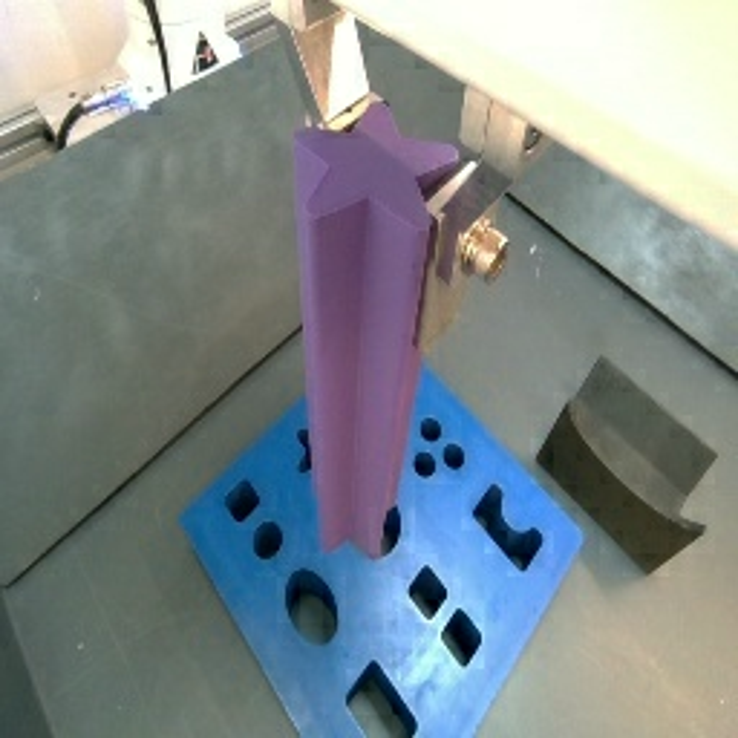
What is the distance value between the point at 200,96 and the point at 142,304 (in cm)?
15.0

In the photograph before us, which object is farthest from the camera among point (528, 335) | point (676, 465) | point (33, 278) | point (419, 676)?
point (528, 335)

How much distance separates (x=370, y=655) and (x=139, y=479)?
24.5 centimetres

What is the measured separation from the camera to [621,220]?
0.57 meters

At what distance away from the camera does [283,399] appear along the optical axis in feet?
1.50

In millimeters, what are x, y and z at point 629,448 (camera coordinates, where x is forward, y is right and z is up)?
(442, 266, -56)

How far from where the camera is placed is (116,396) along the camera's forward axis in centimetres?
39.1

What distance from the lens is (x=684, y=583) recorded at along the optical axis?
0.39 meters

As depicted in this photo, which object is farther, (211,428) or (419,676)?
(211,428)

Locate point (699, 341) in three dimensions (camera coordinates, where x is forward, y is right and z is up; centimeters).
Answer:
(50.6, 38.4, 2.6)

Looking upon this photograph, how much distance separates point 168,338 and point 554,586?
1.179 feet

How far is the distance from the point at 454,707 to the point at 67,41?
2.821 ft

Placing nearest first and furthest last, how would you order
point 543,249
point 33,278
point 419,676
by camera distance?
1. point 419,676
2. point 33,278
3. point 543,249

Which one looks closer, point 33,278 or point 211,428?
point 33,278

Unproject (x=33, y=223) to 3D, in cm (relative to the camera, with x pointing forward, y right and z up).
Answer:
(34.3, -25.1, 8.6)

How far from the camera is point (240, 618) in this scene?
0.32 m

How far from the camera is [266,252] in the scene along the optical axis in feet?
1.51

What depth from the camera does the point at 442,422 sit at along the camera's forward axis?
39.3 centimetres

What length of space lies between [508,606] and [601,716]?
0.10 meters

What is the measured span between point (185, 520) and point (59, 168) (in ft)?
0.75

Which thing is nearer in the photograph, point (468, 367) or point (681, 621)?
point (681, 621)

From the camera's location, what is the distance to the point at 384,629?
1.034 feet

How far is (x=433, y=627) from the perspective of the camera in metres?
0.32
